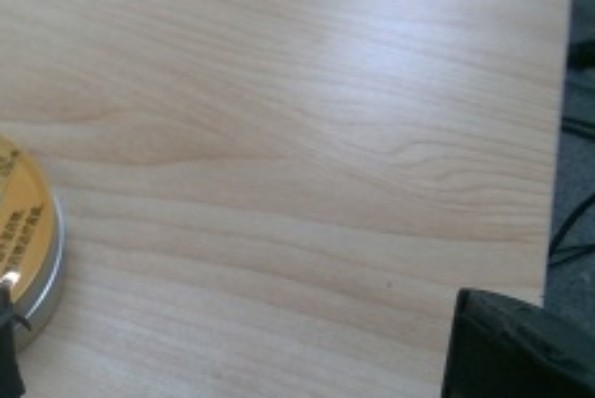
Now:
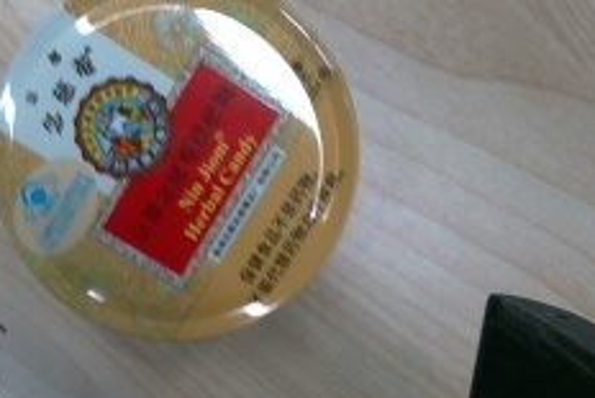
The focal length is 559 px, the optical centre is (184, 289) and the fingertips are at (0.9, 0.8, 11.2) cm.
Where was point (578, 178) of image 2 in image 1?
[266, 201]
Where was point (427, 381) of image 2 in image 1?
[214, 378]
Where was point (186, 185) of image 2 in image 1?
out of view
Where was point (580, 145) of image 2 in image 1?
[257, 182]
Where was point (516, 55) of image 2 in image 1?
[186, 145]
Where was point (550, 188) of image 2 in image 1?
[250, 213]
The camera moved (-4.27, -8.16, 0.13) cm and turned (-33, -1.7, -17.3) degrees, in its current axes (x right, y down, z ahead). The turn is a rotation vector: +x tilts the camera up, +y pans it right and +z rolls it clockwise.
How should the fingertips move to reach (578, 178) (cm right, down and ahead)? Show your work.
Match in image 1: (266, 201)
Lens distortion: small
Corrected for the turn = (266, 201) rotated by (33, 1.7, 17.3) degrees = (400, -162)
Shift in y = -162 - 178 = -340 px
Pixels from centre = -162 - 289 = -451 px
Depth = (focal length * move down - pixels from centre * move ahead) / shift = (559 * (-8.16) - (-451) * 0.13) / (-340) = (-4561.44 - (-58.63)) / (-340) = -4502.81 / (-340) = 13.2 cm
Right of the camera = (x - centre x) * depth / focal length = (578 - 184) * 13.2 / 559 = 9.3 cm
Down from the camera = (y - centre y) * depth / focal length = (178 - 289) * 13.2 / 559 = -2.6 cm
Offset = (right, down, depth) - fingertips = (9.3, -2.6, 13.2) - (0.9, 0.8, 11.2) = (8.4, -3.4, 2.0) cm
Would closing now pinch that exact spot? no
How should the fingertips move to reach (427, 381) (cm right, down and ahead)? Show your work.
Match in image 1: (214, 378)
Lens distortion: small
Corrected for the turn = (214, 378) rotated by (33, 1.7, 17.3) degrees = (256, 54)
Shift in y = 54 - 381 = -327 px
Pixels from centre = 54 - 289 = -235 px
Depth = (focal length * move down - pixels from centre * move ahead) / shift = (559 * (-8.16) - (-235) * 0.13) / (-327) = (-4561.44 - (-30.55)) / (-327) = -4530.89 / (-327) = 13.9 cm
Right of the camera = (x - centre x) * depth / focal length = (427 - 184) * 13.9 / 559 = 6.0 cm
Down from the camera = (y - centre y) * depth / focal length = (381 - 289) * 13.9 / 559 = 2.3 cm
Offset = (right, down, depth) - fingertips = (6.0, 2.3, 13.9) - (0.9, 0.8, 11.2) = (5.1, 1.5, 2.7) cm
Would closing now pinch that exact spot? no
